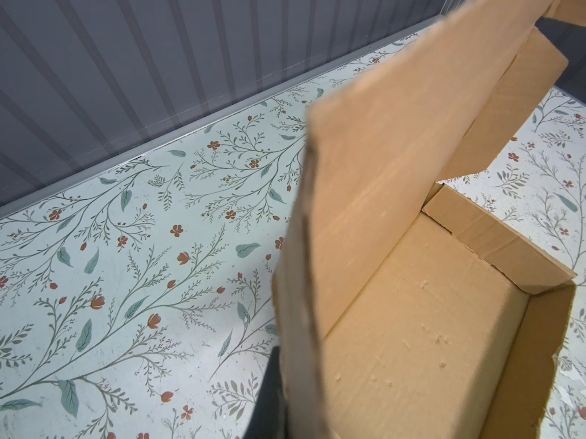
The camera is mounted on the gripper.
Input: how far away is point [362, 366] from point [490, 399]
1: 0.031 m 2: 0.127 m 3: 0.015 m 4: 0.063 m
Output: 2
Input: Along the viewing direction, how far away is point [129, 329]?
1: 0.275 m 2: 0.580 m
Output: 1
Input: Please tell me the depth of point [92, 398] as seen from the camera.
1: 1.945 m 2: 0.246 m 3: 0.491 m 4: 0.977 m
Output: 2
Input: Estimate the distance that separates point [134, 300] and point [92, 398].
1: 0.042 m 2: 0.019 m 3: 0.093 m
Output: 3
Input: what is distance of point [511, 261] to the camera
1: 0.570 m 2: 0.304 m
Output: 2
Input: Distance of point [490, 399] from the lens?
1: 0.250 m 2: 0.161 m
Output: 1
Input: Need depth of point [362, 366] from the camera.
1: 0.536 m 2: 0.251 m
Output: 2
